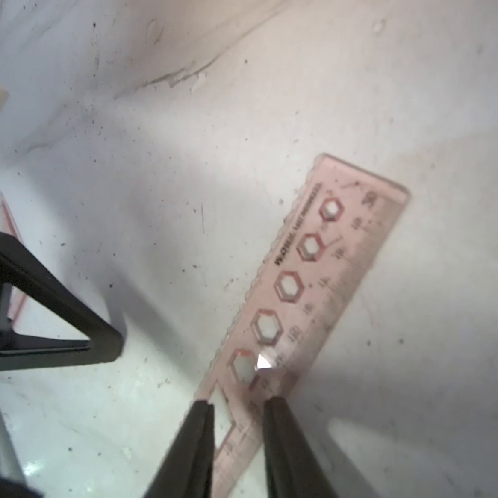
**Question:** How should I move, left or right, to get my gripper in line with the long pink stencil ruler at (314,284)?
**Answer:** Right

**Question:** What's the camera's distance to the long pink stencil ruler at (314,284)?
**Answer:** 0.096 metres

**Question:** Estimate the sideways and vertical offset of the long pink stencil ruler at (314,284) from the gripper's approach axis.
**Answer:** Right: 0.026 metres, then up: 0.035 metres

